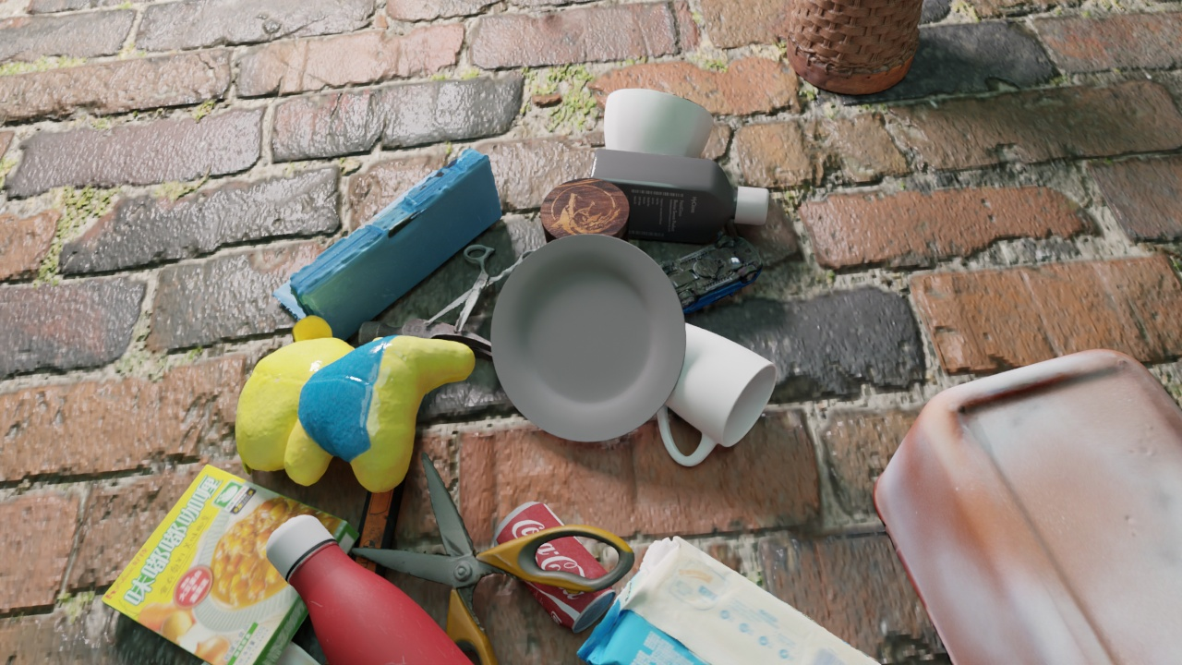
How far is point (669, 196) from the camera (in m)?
0.823
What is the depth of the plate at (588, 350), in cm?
73.2
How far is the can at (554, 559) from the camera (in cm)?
65.8
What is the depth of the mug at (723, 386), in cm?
73.0
